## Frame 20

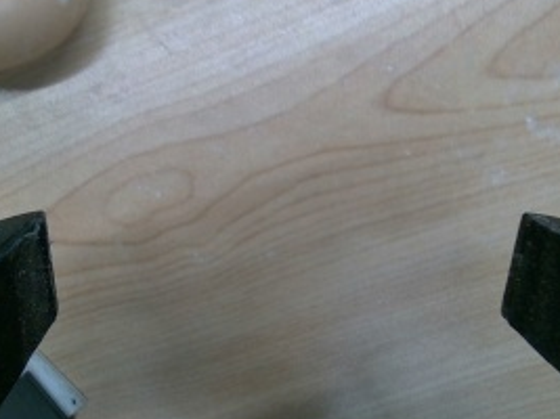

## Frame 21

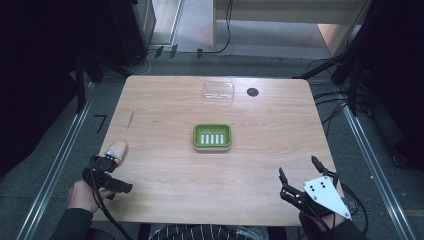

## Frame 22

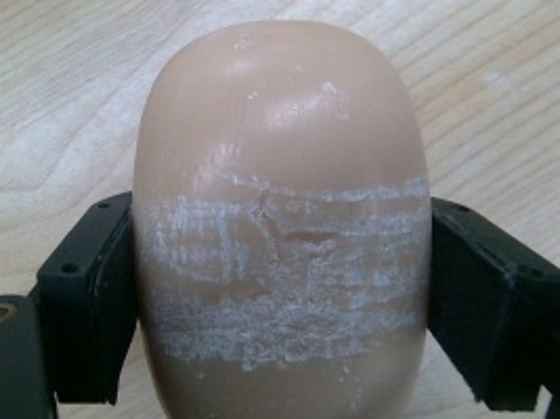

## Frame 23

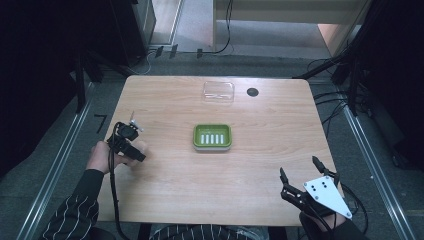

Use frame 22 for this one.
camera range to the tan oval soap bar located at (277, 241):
6.8 cm
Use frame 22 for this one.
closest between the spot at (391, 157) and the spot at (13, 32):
the spot at (391, 157)
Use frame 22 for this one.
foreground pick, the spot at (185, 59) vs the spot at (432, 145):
the spot at (185, 59)
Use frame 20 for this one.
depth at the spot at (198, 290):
12.1 cm
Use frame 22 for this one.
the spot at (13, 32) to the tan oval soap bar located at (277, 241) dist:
10.7 cm
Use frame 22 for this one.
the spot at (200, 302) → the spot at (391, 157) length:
3.7 cm
